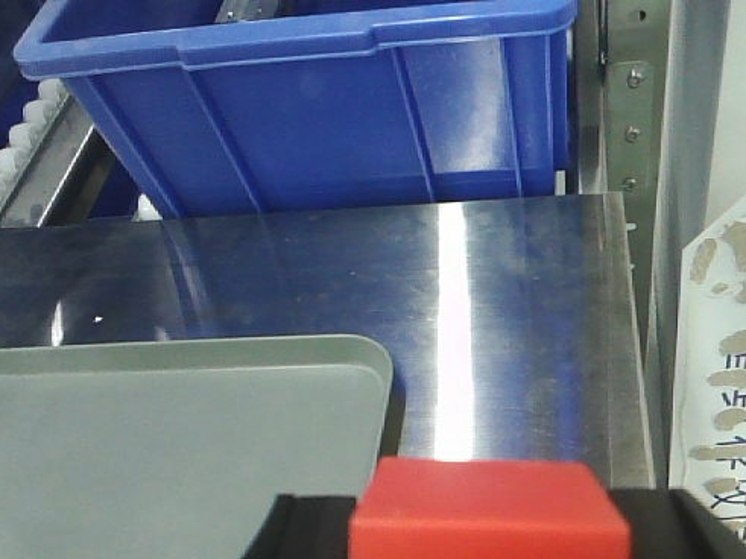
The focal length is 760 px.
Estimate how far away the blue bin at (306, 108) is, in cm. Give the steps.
Real span ≈ 31.0 cm
Edge pixels: (85, 108), (567, 108)
Span in the image = 567 - 85 = 482 px
Distance from the camera = focal length × real span / span in the image = 760 × 31.0 / 482 = 48.9 cm
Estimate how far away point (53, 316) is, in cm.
49.1
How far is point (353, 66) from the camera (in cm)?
45.7
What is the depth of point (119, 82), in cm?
47.5
